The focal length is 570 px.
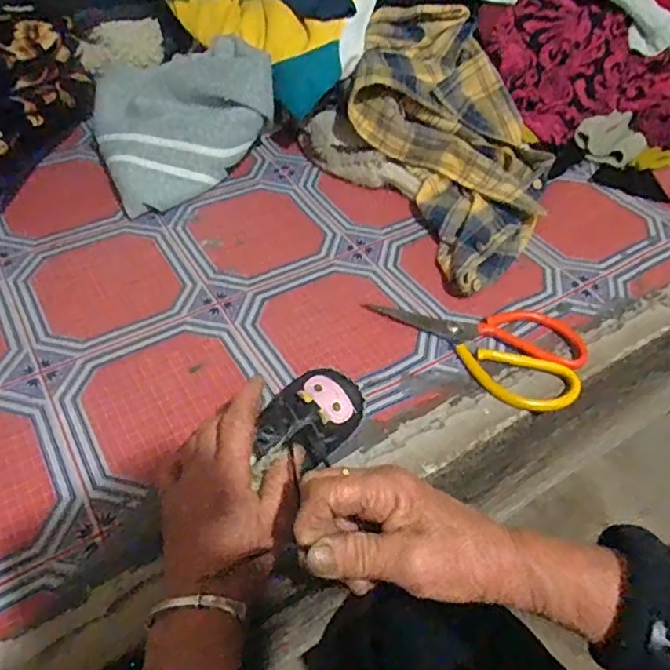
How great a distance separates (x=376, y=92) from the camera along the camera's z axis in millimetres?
655

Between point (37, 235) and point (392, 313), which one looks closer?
point (392, 313)

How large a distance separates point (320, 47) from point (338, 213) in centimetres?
19.7

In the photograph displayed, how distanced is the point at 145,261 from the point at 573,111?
0.577 meters

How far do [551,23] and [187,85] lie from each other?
1.605ft

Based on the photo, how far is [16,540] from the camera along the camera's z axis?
1.283 ft

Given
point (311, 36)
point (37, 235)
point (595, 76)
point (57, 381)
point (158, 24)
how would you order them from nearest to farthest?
point (57, 381) < point (37, 235) < point (311, 36) < point (595, 76) < point (158, 24)

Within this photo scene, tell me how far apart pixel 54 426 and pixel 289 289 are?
9.60 inches

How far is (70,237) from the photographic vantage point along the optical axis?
2.022 feet

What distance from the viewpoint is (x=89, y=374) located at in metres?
0.489

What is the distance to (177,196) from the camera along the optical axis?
2.111 feet

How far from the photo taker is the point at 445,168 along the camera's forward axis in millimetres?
671

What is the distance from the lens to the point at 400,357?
50.9 cm

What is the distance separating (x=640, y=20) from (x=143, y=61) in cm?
71.8

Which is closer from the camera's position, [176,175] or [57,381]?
[57,381]

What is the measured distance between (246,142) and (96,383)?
1.127 feet

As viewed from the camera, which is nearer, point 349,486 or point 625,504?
point 349,486

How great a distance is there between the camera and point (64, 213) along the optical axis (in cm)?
64.3

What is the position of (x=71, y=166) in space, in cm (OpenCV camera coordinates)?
(-32.0, -20.4, 69.6)

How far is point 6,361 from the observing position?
19.62 inches

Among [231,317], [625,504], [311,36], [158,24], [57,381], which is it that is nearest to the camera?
[57,381]

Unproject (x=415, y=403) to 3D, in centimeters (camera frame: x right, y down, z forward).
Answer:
(6.7, 5.7, 47.9)

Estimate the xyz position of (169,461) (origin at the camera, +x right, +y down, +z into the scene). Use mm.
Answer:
(-125, 96, 432)
